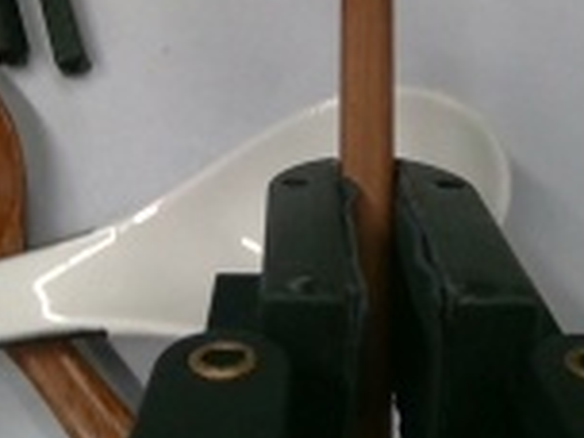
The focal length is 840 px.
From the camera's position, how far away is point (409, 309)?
0.271ft

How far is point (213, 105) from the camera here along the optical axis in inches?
6.25

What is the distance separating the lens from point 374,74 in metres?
0.094

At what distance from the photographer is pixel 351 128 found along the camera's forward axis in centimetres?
9.5

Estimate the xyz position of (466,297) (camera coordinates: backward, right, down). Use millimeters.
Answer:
(-72, 15, 7)

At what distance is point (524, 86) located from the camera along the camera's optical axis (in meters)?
0.155

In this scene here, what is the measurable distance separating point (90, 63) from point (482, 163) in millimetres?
80

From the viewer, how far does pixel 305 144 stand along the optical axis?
0.454 feet

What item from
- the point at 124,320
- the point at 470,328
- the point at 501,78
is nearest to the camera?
the point at 470,328

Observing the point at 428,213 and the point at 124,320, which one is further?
the point at 124,320

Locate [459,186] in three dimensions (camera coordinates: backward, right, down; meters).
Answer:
(-0.094, 0.019, -0.004)

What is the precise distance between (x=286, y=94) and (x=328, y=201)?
0.073 meters

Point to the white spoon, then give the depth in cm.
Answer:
(101,270), 13.4 cm

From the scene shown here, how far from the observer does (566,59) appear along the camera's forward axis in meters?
0.156

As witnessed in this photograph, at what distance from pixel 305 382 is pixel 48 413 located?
3.21 inches

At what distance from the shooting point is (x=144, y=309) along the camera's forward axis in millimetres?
133

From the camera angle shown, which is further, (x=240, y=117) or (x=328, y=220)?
(x=240, y=117)

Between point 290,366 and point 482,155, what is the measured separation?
7.2cm
